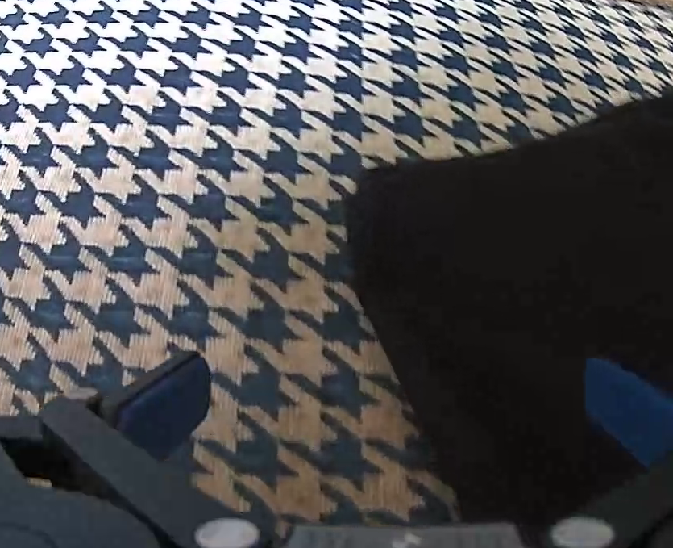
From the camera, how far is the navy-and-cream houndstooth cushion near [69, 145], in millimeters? Roughly 218 millimeters.
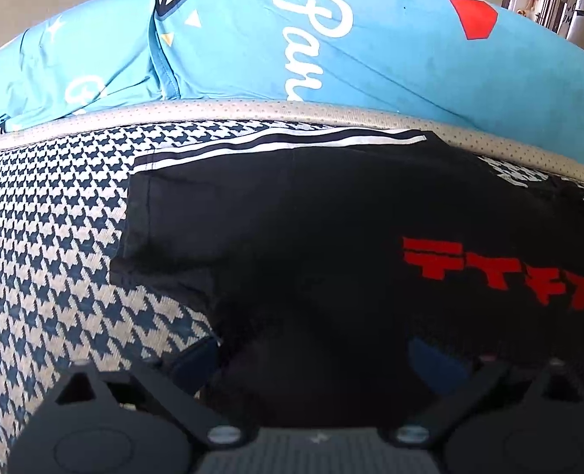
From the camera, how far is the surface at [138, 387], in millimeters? Roughly 77 millimeters.
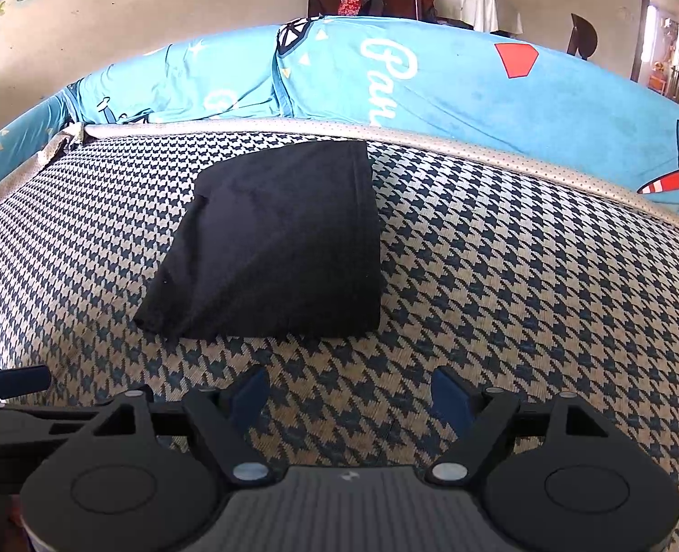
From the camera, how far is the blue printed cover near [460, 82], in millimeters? Roughly 375 millimeters.
